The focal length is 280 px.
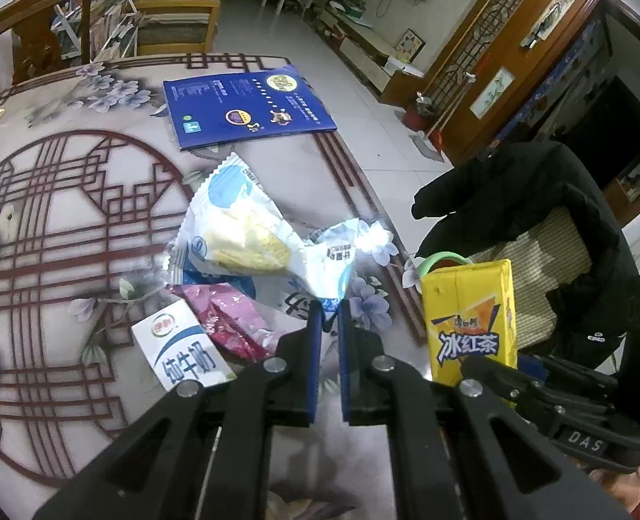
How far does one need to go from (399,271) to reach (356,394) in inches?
11.13

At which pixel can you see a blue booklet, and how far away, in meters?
(245, 105), 0.377 meters

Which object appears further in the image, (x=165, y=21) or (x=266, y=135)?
(x=165, y=21)

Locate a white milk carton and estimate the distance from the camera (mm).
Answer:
(181, 349), 182 mm

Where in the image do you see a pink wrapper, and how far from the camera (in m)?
(227,316), 0.225 m

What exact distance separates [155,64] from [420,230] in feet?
4.904

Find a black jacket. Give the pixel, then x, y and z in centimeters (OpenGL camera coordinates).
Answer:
(531, 188), at (46.8, 15.0, -48.5)

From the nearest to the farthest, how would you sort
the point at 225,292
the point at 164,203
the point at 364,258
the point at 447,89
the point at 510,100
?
the point at 225,292
the point at 164,203
the point at 364,258
the point at 510,100
the point at 447,89

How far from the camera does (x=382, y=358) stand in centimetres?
8.2

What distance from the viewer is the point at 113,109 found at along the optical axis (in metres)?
0.296

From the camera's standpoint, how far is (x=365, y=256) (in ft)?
1.092

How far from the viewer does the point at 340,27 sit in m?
2.393

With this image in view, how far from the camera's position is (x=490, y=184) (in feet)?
1.876

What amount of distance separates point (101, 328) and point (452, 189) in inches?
32.48

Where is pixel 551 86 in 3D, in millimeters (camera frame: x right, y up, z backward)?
(1843, 1337, -1355)

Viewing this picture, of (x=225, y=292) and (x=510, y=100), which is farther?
(x=510, y=100)

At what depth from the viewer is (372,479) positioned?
0.686 ft

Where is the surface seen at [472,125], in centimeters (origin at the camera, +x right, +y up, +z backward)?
(122.6, 105.9, -185.3)

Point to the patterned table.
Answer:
[57,224]

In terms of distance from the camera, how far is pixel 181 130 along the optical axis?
311 millimetres

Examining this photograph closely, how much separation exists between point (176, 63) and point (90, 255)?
0.416 meters

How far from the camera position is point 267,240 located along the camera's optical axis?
0.113 metres
